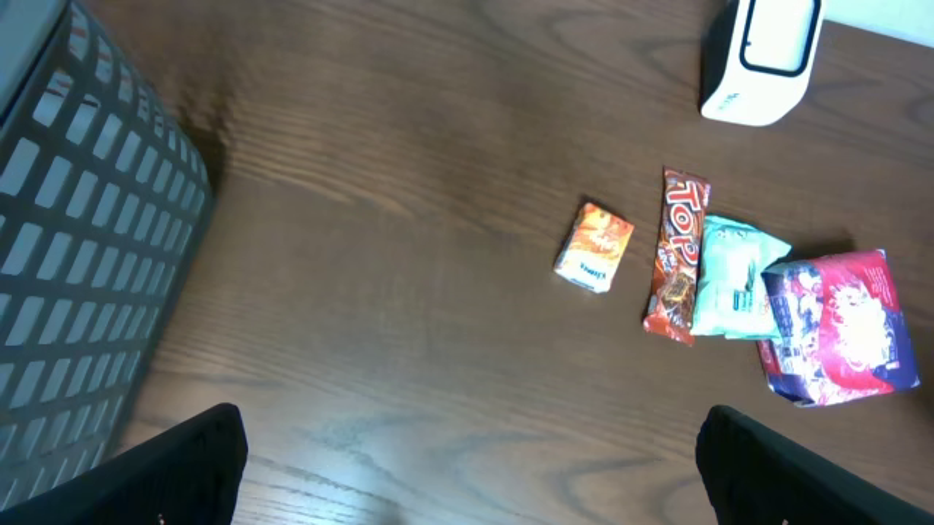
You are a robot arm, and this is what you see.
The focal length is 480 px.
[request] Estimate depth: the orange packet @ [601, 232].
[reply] 46.1 centimeters
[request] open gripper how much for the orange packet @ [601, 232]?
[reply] 5.4 centimeters
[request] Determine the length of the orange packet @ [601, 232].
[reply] 7.8 centimeters
